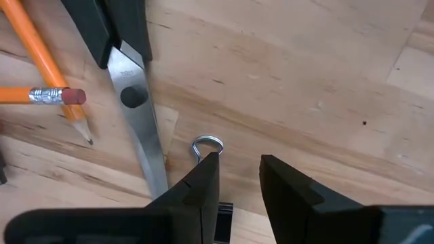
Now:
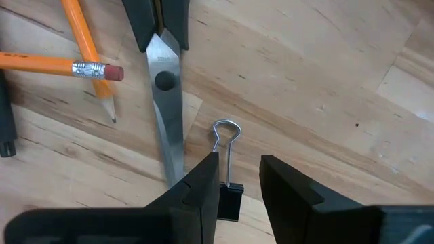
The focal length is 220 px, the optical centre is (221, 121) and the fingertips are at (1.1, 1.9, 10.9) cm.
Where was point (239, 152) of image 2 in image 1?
[227, 164]
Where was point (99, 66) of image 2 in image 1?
[55, 91]
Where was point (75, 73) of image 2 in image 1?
[34, 101]
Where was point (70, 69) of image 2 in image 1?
[27, 98]
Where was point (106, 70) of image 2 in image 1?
[63, 94]
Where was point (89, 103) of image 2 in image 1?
[66, 126]
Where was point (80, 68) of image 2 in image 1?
[37, 95]
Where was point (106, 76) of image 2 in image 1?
[65, 101]
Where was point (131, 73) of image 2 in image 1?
[101, 92]
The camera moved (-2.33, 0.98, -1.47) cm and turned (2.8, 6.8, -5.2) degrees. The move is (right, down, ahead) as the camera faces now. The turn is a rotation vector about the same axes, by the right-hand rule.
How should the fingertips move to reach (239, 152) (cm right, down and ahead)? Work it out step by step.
In image 1: (227, 164)
Lens distortion: small
With the camera's turn undone = (227, 164) rotated by (-2.8, -6.8, 5.2) degrees = (196, 175)
Parallax in x = 196 - 239 = -43 px
Pixels from centre = 196 - 221 = -25 px
Depth = (focal length * move right - pixels from centre * move ahead) / parallax = (220 * (-2.33) - (-25) * (-1.47)) / (-43) = (-512.6 - 36.75) / (-43) = -549.35 / (-43) = 12.8 cm
Right of the camera = (x - centre x) * depth / focal length = (239 - 221) * 12.8 / 220 = 1.0 cm
Down from the camera = (y - centre y) * depth / focal length = (152 - 121) * 12.8 / 220 = 1.8 cm
Offset = (right, down, depth) - fingertips = (1.0, 1.8, 12.8) - (1.1, 1.9, 10.9) = (-0.1, -0.1, 1.9) cm
Is that point where the fingertips would close? no
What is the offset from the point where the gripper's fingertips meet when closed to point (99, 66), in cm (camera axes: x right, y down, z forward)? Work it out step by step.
In image 1: (55, 91)
Lens distortion: small
With the camera's turn undone = (55, 91) rotated by (-2.8, -6.8, 5.2) degrees = (15, 82)
Parallax in x = 15 - 99 = -84 px
Pixels from centre = 15 - 221 = -206 px
Depth = (focal length * move right - pixels from centre * move ahead) / parallax = (220 * (-2.33) - (-206) * (-1.47)) / (-84) = (-512.6 - 302.82) / (-84) = -815.42 / (-84) = 9.7 cm
Right of the camera = (x - centre x) * depth / focal length = (99 - 221) * 9.7 / 220 = -5.4 cm
Down from the camera = (y - centre y) * depth / focal length = (66 - 121) * 9.7 / 220 = -2.4 cm
Offset = (right, down, depth) - fingertips = (-5.4, -2.4, 9.7) - (1.1, 1.9, 10.9) = (-6.5, -4.3, -1.2) cm
Is that point where the fingertips would close? no
